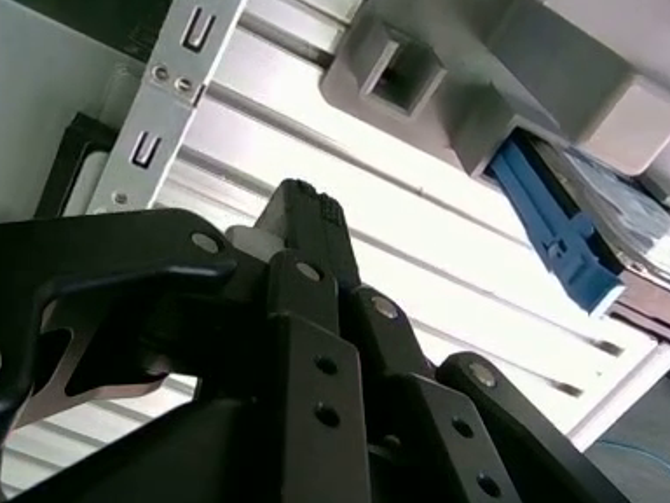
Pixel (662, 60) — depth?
approx. 364mm
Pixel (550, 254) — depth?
approx. 276mm
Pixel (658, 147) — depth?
approx. 238mm
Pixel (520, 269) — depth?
approx. 435mm
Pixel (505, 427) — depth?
approx. 111mm
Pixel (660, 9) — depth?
approx. 352mm
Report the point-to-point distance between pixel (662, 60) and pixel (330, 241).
approx. 290mm
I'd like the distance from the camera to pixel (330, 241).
approx. 143mm
